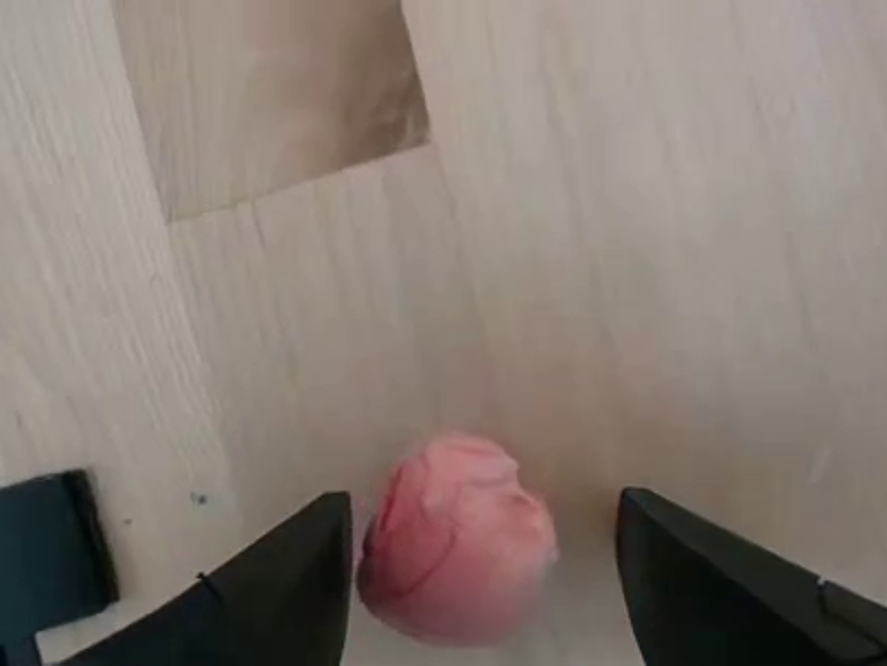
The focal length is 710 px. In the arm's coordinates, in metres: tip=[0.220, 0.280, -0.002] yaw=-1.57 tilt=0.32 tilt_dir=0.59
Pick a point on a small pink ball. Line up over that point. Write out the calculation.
Small pink ball: at (458, 537)
Spot straight below the gripper: (482, 518)
Error right in the picture ~ -0.002 m
Error up in the picture ~ 0.001 m
Picture right, in the arm's axes = (cos(yaw), sin(yaw)) = (cos(-1.57), sin(-1.57)) = (0.001, -1.000)
Picture up, in the arm's axes = (-sin(yaw), cos(yaw)) = (1.000, 0.001)
Move = error right * picture right + error up * picture up = -0.002 * (0.001, -1.000) + 0.001 * (1.000, 0.001) = (0.001, 0.002) m
Target = tip + move = (0.220, 0.280) + (0.001, 0.002) = (0.221, 0.282) m
Length of the move = sqrt(0.001**2 + 0.002**2) = 0.002 m
Lined up before the move (within 0.02 m)? 0.002 < 0.02, so yes
